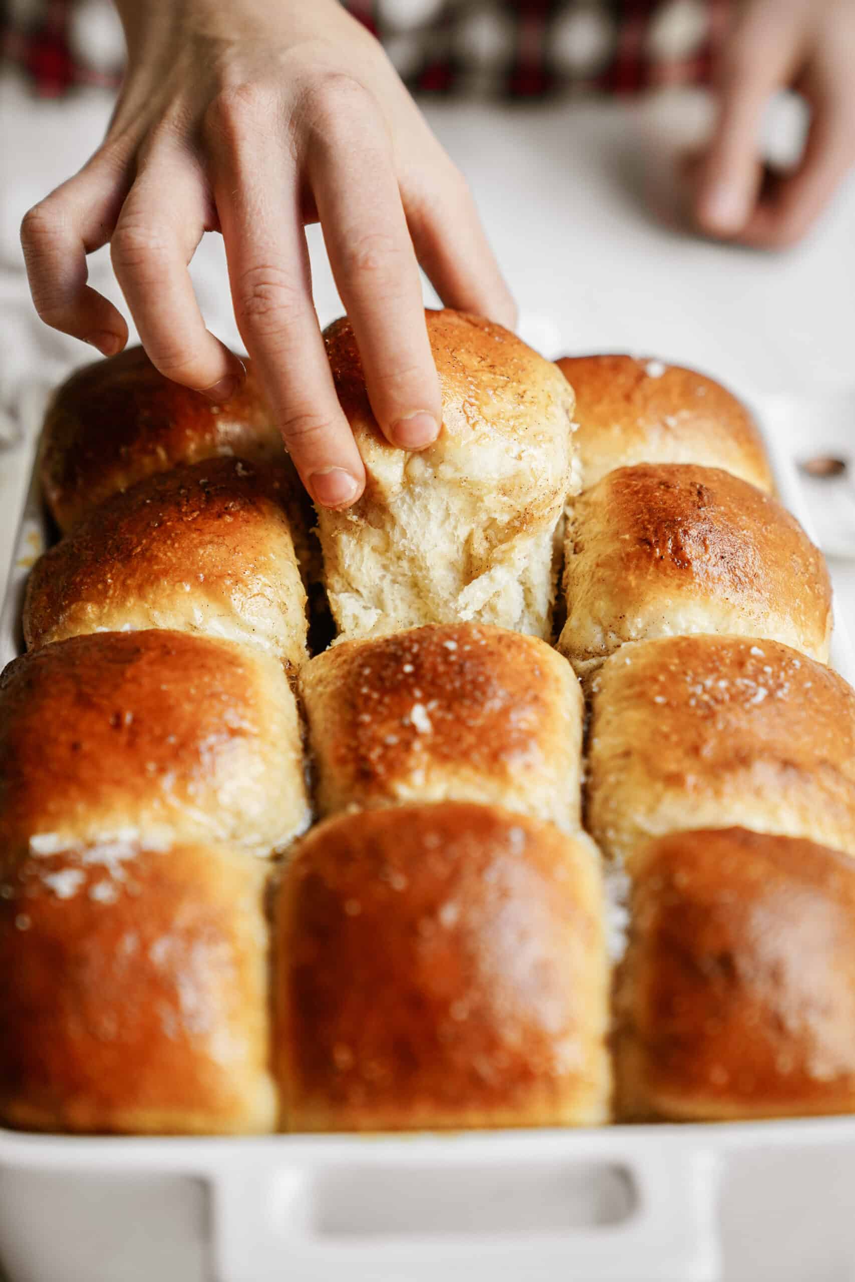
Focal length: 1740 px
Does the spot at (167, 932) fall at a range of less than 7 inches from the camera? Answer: Nope.
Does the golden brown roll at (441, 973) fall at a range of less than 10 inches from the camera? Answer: Nope.
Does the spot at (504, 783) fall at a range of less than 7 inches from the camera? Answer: Nope.
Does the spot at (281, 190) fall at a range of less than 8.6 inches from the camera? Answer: Nope.
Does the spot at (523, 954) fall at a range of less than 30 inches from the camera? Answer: Yep.
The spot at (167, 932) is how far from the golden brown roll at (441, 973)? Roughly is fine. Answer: roughly 6 centimetres
